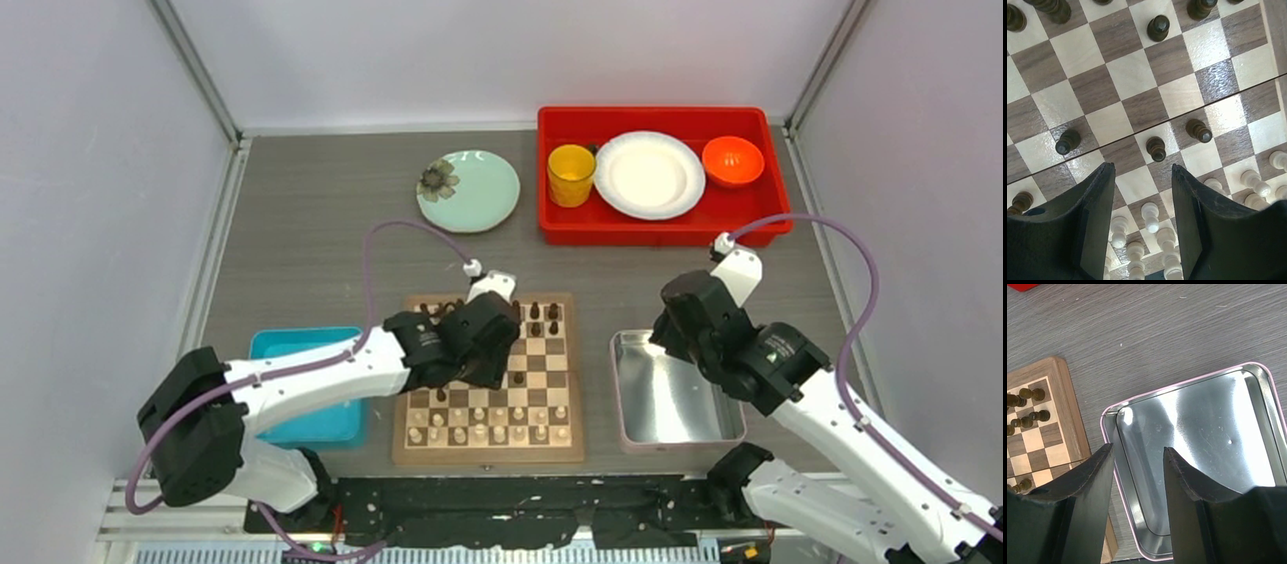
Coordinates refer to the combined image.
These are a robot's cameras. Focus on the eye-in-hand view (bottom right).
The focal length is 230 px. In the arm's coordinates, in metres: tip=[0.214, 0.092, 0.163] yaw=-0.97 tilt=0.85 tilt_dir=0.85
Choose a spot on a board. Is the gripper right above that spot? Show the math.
Board: at (1064, 406)
Going straight down, the gripper lands at: (1171, 431)
Offset right in the picture ≈ -0.137 m
Offset up in the picture ≈ 0.031 m
Picture right, in the arm's axes = (cos(yaw), sin(yaw)) = (cos(-0.97), sin(-0.97)) = (0.565, -0.825)
Picture up, in the arm's axes = (-sin(yaw), cos(yaw)) = (0.825, 0.565)
Move = offset right × picture right + offset up × picture up = -0.137 × (0.565, -0.825) + 0.031 × (0.825, 0.565) = (-0.052, 0.131) m
Target = tip + move = (0.214, 0.092) + (-0.052, 0.131) = (0.162, 0.223) m
Distance to move = √((-0.052)² + 0.131²) = 0.141 m
Lined up (within 0.02 m)? 0.141 ≥ 0.02, so no
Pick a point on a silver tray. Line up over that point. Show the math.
Silver tray: at (1205, 436)
Going straight down, the gripper lands at: (1171, 431)
Offset right in the picture ≈ 0.042 m
Offset up in the picture ≈ -0.004 m
Picture right, in the arm's axes = (cos(yaw), sin(yaw)) = (cos(-0.97), sin(-0.97)) = (0.565, -0.825)
Picture up, in the arm's axes = (-sin(yaw), cos(yaw)) = (0.825, 0.565)
Move = offset right × picture right + offset up × picture up = 0.042 × (0.565, -0.825) + (-0.004) × (0.825, 0.565) = (0.020, -0.037) m
Target = tip + move = (0.214, 0.092) + (0.020, -0.037) = (0.234, 0.055) m
Distance to move = √(0.020² + (-0.037)²) = 0.042 m
Lined up before the move (within 0.02 m)? 0.042 ≥ 0.02, so no
